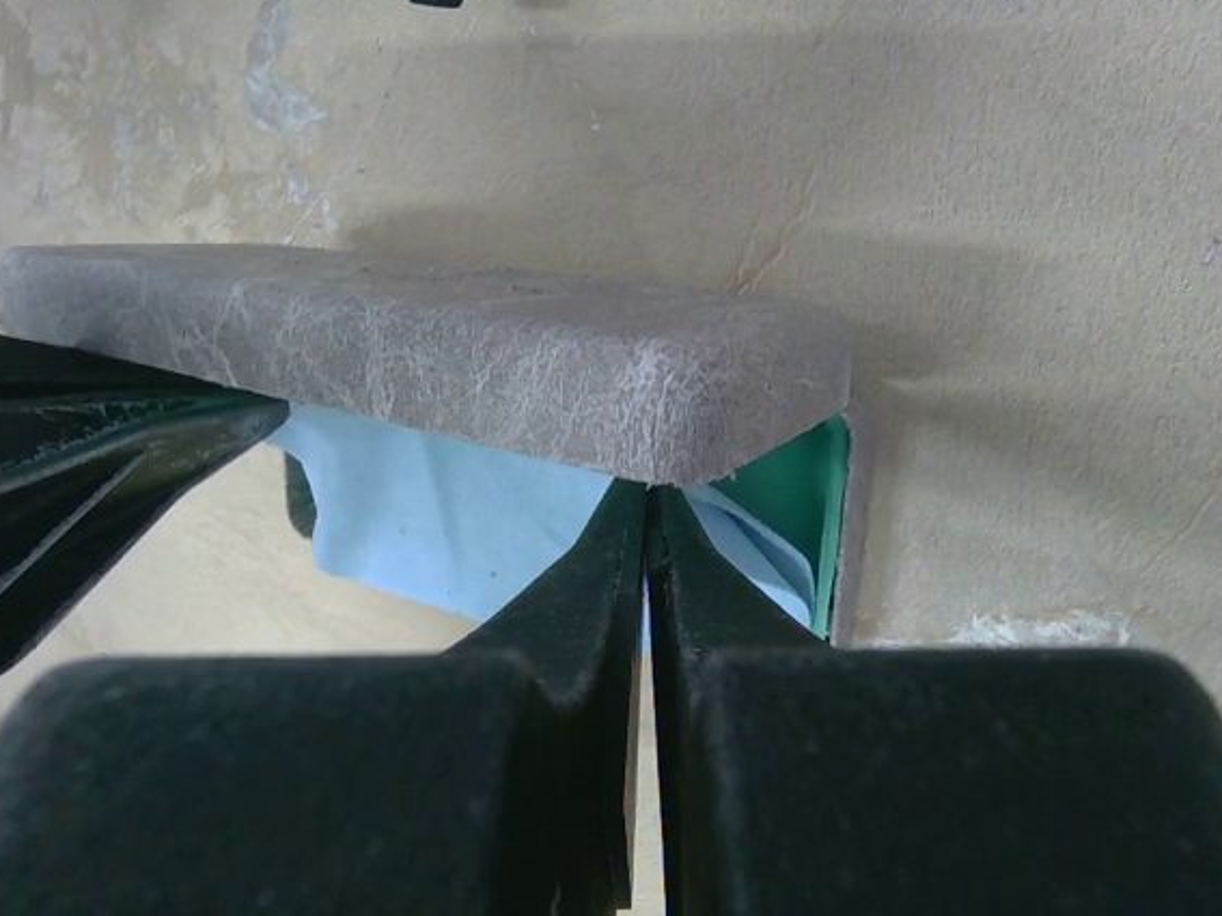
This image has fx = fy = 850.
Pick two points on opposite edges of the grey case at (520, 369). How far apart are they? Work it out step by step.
Real size ≈ 16.4 cm
Edges: (0, 311), (848, 406)
Size in the image = sqrt((848 - 0)^2 + (406 - 311)^2) = 853 px
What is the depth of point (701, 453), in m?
0.103
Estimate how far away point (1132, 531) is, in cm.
15.3
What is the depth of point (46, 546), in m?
0.159
